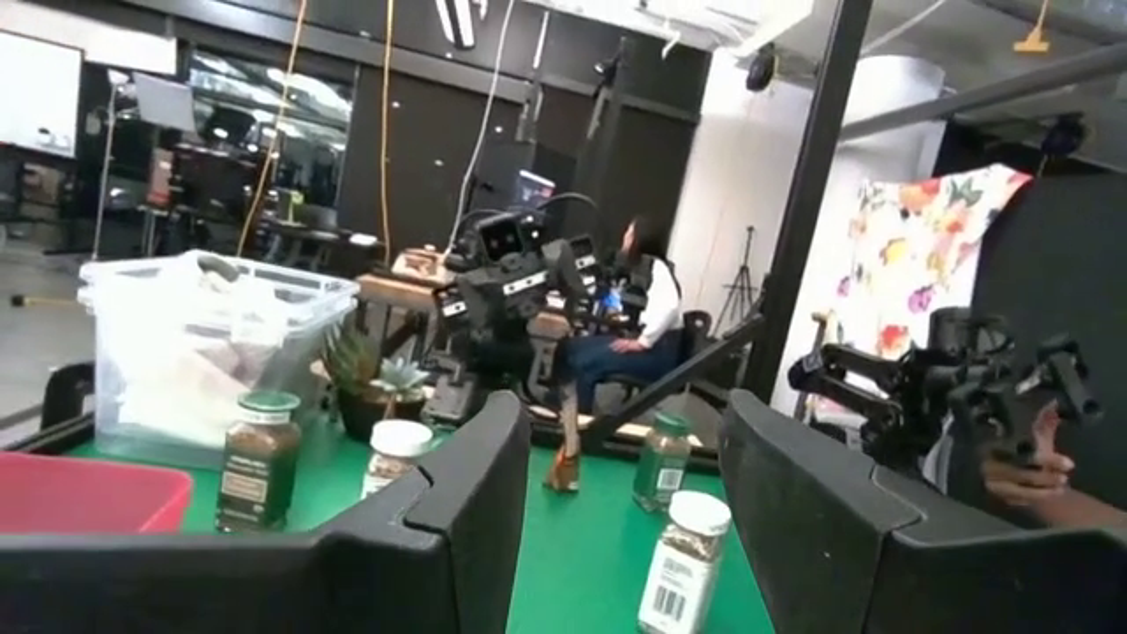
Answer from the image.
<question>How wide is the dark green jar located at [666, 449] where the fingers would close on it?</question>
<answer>around 5.1 cm</answer>
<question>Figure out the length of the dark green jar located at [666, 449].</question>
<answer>around 11.5 cm</answer>
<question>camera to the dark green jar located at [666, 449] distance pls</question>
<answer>around 66.2 cm</answer>
